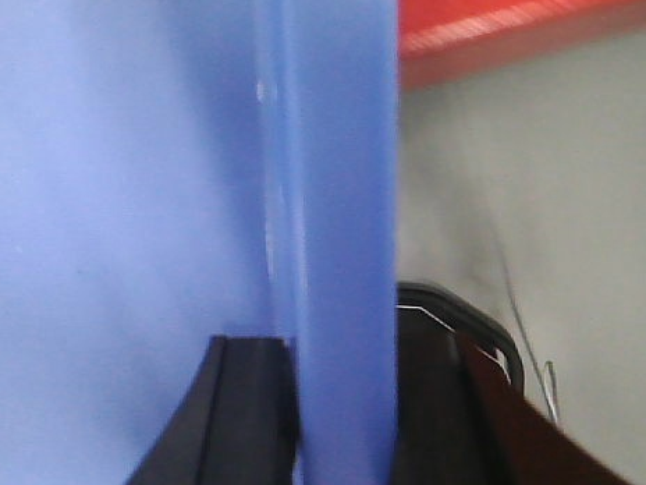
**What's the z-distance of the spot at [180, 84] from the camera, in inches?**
I'd estimate 5.7 inches.

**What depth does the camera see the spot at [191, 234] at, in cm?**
Close to 15.5 centimetres.

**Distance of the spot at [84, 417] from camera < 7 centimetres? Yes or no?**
No.

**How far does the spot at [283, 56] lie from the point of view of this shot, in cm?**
7.2 centimetres from the camera.

